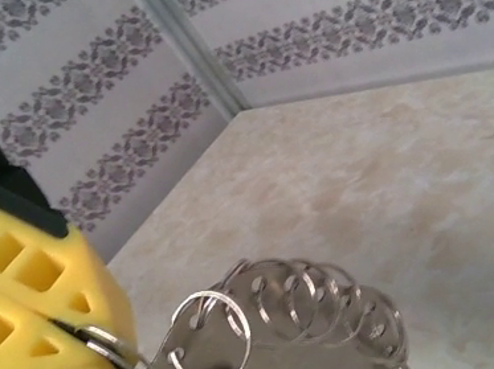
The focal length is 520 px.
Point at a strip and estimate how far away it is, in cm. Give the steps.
Location: (27, 132)
Edge pixels: (62, 69), (93, 104)
Size in the image = sqrt((93 - 62)^2 + (104 - 69)^2) = 47 px
Real size: about 6.6 cm
Depth = focal length * real size / size in the image = 520 * 6.6 / 47 = 73.0 cm
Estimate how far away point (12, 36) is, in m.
0.719
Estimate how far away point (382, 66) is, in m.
0.698
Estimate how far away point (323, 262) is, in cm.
48.5
